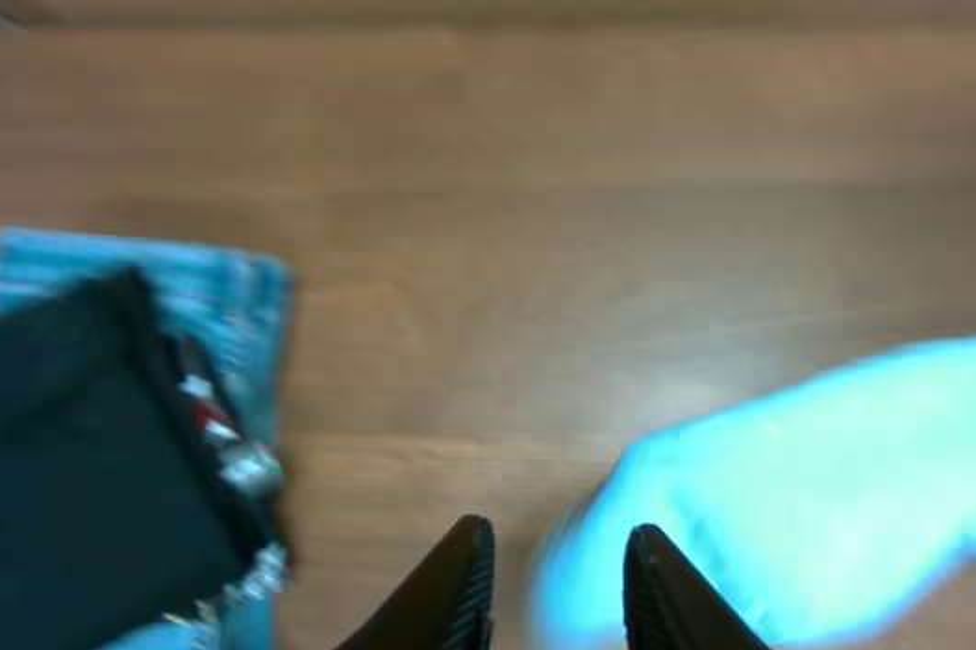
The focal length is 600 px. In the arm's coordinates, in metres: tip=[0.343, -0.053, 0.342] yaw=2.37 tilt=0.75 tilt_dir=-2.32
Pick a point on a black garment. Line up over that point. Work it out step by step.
Black garment: pixel (113, 534)
Spot straight below the gripper: (569, 524)
Error right in the picture: about -0.246 m
Error up in the picture: about -0.009 m
Picture right, in the arm's axes = (cos(yaw), sin(yaw)) = (cos(2.37), sin(2.37)) = (-0.717, 0.697)
Picture up, in the arm's axes = (-sin(yaw), cos(yaw)) = (-0.697, -0.717)
Move = error right * picture right + error up * picture up = -0.246 * (-0.717, 0.697) + (-0.009) * (-0.697, -0.717) = (0.183, -0.165) m
Target = tip + move = (0.343, -0.053) + (0.183, -0.165) = (0.526, -0.218) m
Distance to move = sqrt(0.183^2 + (-0.165)^2) = 0.246 m
Lined up before moving (within 0.02 m)? 0.246 >= 0.02, so no
